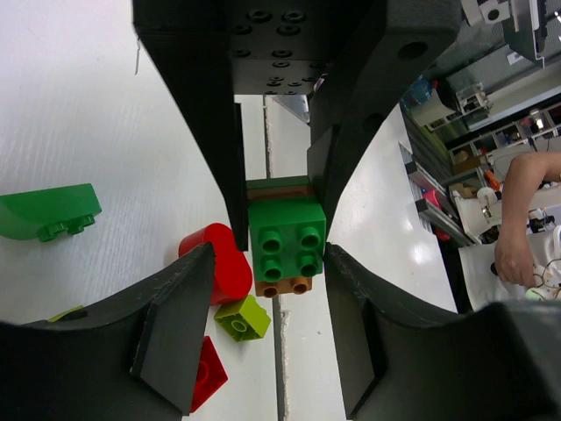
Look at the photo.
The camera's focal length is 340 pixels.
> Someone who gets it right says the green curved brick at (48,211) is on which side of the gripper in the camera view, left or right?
left
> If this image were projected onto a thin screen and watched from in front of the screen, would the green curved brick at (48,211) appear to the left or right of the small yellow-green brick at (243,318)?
left
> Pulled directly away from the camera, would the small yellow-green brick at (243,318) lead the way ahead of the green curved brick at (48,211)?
yes
